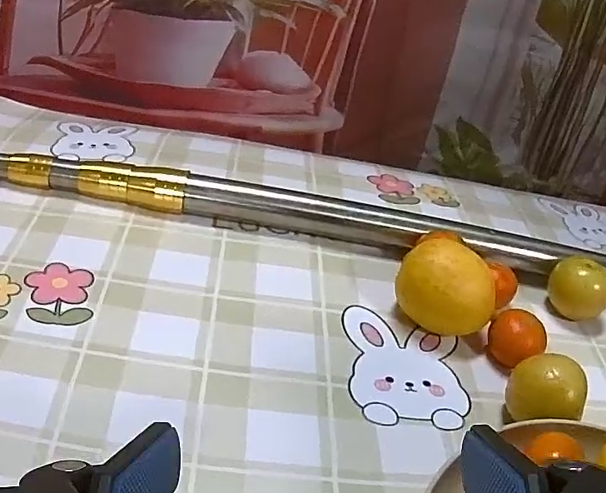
What depth does the camera see the yellow-green fruit at (545, 385) at (cm)? If it isn't there, say "not visible".
30.5 cm.
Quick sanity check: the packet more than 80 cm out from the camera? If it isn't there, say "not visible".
not visible
Camera-to-long metal pole at (330, 216) range (cm)? If it isn't there, say "not visible".
43.4 cm.
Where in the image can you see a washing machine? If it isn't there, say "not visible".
not visible
